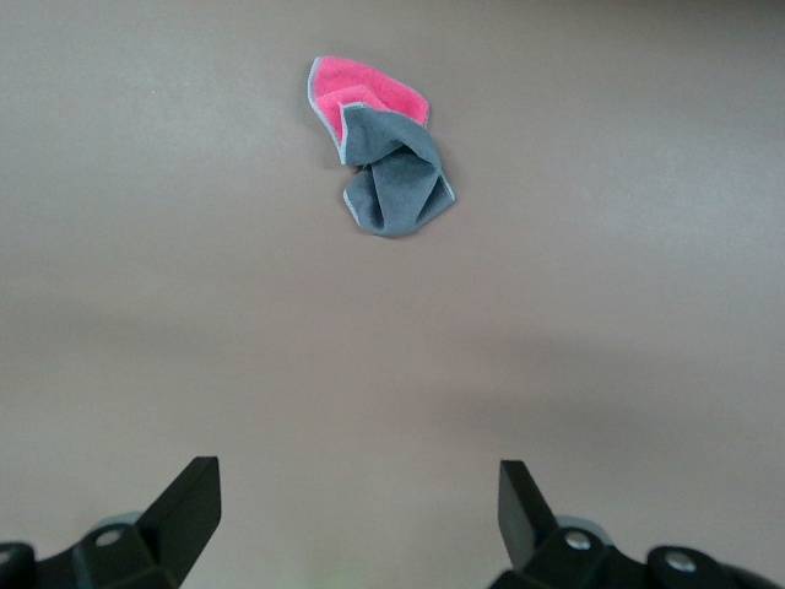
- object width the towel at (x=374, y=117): 9.7 cm.
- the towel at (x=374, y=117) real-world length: 19.4 cm.
